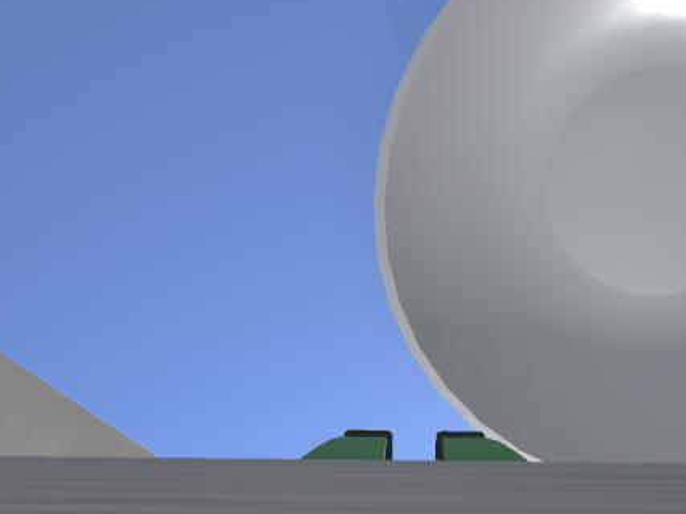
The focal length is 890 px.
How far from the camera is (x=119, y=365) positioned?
1.042 ft

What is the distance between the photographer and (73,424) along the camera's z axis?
0.850m

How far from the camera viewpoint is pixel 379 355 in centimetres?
30.6

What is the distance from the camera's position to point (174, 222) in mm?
301

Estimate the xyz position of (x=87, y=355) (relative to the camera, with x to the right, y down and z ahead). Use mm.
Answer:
(-89, 35, 318)

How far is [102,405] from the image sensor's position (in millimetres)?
323

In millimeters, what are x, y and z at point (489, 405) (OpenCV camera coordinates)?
(44, 45, 266)

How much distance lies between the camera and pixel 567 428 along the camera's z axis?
0.273 meters

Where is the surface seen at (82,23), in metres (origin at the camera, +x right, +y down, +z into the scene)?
(-0.081, -0.073, 0.285)

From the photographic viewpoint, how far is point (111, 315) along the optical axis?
12.30 inches

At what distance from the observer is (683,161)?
27.2 centimetres

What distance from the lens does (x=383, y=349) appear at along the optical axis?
305mm
